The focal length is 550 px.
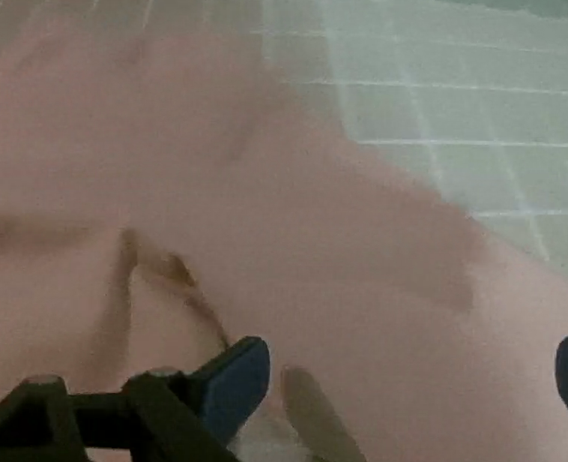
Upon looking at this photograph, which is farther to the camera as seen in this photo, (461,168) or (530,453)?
(461,168)

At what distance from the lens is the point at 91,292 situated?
0.681 ft

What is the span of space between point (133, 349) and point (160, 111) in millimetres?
115

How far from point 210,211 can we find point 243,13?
0.156 meters

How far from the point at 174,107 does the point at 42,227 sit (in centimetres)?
8.6

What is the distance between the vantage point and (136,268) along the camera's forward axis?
0.219m

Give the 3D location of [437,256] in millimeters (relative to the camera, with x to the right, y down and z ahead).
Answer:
(62, 10, 226)

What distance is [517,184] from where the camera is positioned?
10.12 inches

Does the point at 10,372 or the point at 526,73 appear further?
the point at 526,73

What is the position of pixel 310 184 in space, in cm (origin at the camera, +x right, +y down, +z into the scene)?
(1.1, -2.0, 24.6)

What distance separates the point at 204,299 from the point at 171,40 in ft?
0.510

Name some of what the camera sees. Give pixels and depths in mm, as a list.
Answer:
- green sheet (518, 107): 291 mm

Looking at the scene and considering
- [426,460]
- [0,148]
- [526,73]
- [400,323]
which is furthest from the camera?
[526,73]

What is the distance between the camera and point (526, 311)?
8.32 inches

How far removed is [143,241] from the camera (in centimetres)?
22.2

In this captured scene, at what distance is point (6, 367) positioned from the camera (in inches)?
7.49

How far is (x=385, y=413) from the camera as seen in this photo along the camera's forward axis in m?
0.187

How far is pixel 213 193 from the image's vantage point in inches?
9.41
